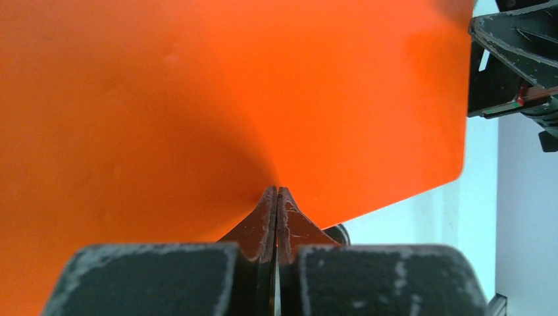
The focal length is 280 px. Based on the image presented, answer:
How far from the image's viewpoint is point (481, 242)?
54.1 cm

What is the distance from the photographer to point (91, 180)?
12.3 cm

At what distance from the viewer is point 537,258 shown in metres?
0.582

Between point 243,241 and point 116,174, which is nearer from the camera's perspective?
point 243,241

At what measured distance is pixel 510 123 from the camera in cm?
56.9

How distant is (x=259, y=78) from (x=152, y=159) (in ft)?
0.228

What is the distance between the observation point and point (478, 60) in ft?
0.880

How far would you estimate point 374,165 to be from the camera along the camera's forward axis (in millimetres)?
203

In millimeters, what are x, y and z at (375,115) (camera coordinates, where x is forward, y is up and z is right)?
(199, 31, 67)

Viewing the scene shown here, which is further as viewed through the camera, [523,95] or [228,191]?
[523,95]

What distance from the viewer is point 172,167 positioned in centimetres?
13.7

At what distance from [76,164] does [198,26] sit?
3.30 inches

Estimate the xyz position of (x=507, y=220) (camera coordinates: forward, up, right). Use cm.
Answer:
(61.0, -13.3, 49.6)

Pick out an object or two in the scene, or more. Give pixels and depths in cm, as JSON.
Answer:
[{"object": "lid", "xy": [197, 99], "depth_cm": 14.0}]

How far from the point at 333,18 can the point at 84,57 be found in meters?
0.137

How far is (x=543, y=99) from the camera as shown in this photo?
0.723 ft

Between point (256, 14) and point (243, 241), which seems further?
point (256, 14)

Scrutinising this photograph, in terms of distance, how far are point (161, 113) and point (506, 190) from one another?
721 mm
